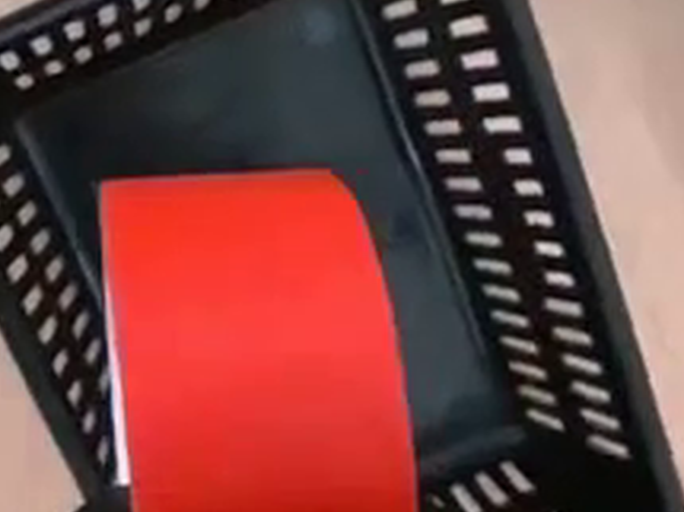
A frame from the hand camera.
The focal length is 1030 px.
Prompt: From this vantage point, how far off is the red tape roll at (256, 399)?
(A) 414 mm (B) 87 mm (C) 40 mm (D) 189 mm
Response: (B) 87 mm

Prompt: how far away is the red tape roll at (256, 399) from the point at (198, 338)
Roughly is fine.
Response: 7 mm

Prompt: Of the point at (332, 14) and the point at (125, 7), which is a longer way from the camera?
(A) the point at (125, 7) (B) the point at (332, 14)
Response: (B) the point at (332, 14)

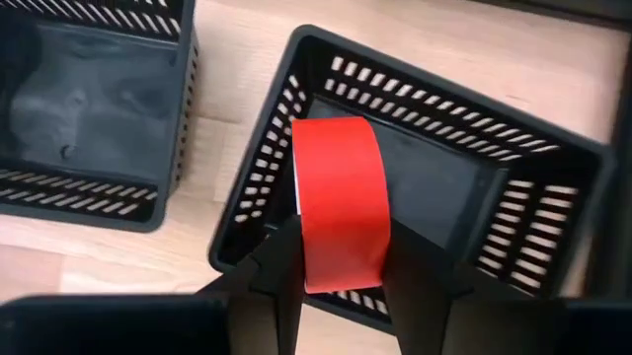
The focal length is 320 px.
Prompt: From this vantage point, how far off is the red tape roll at (340, 182)?
(A) 185 mm (B) 806 mm (C) 386 mm (D) 88 mm
Response: (D) 88 mm

Prompt: how far away is the red tape roll at (340, 182) from the point at (355, 274)
(A) 27 mm (B) 55 mm
Response: (A) 27 mm

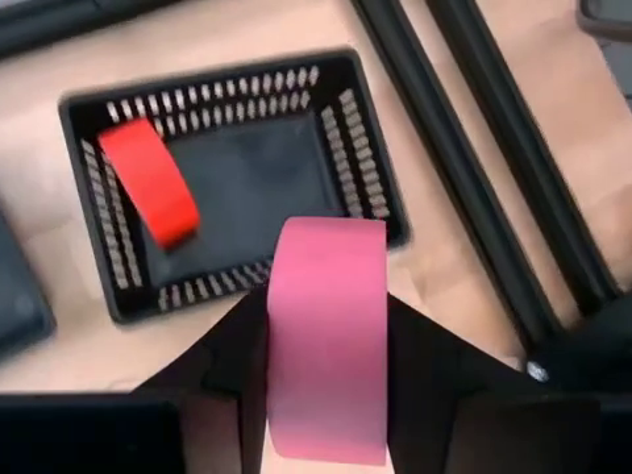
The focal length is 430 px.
Prompt: From this vantage point, how far off is the pink roll at (327, 303)?
(A) 181 mm (B) 41 mm (C) 20 mm (D) 87 mm
Response: (D) 87 mm

Prompt: how far away is the pink roll at (327, 303) from the point at (249, 308)
Roughly is fine.
Response: 17 mm

